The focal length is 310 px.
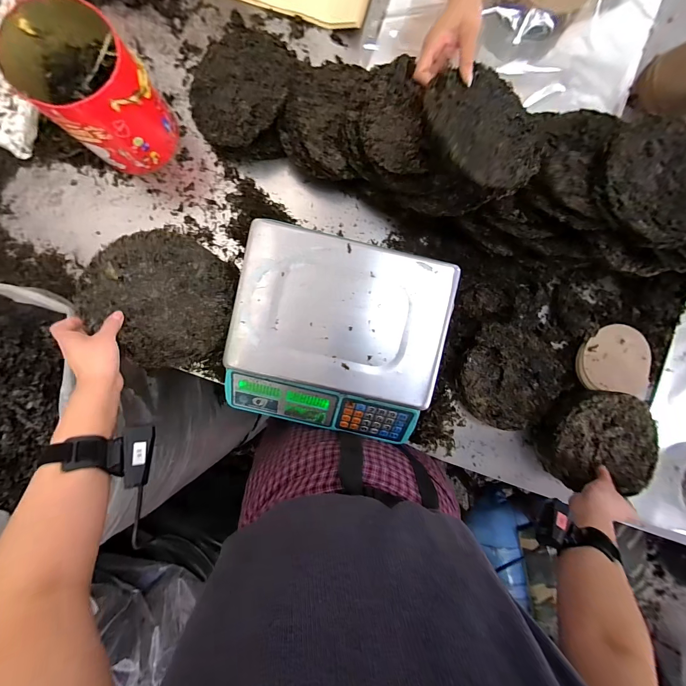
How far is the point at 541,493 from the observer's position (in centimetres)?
65.3

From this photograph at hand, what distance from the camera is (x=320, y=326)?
1.588ft

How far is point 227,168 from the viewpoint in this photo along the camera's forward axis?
2.105ft

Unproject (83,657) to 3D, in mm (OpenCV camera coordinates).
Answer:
(-182, 220, 221)

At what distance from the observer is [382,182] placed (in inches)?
22.43

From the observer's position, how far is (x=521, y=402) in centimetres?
63.8

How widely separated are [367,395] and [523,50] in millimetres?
800

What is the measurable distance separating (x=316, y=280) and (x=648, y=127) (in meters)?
0.554

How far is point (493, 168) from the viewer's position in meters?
0.442

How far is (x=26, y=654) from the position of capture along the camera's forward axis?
0.707ft

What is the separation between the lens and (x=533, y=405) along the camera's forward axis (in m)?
0.640

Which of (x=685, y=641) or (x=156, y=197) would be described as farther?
(x=685, y=641)

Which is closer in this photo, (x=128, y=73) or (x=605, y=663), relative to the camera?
(x=605, y=663)

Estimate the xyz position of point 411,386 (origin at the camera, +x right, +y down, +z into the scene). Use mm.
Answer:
(109, 69, 499)

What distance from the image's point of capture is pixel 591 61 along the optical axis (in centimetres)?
62.2

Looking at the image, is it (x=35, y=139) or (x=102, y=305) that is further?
(x=35, y=139)

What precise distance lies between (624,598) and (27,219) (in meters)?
1.130

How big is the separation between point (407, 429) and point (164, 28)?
0.911m

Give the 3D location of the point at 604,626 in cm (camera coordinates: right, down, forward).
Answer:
(28.2, 30.5, 33.9)

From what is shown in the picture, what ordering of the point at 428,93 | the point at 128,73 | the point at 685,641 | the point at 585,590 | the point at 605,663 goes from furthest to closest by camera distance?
1. the point at 685,641
2. the point at 128,73
3. the point at 428,93
4. the point at 585,590
5. the point at 605,663

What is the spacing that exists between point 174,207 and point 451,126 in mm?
532

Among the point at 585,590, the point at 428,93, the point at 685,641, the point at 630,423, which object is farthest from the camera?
the point at 685,641

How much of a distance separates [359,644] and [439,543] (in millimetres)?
119
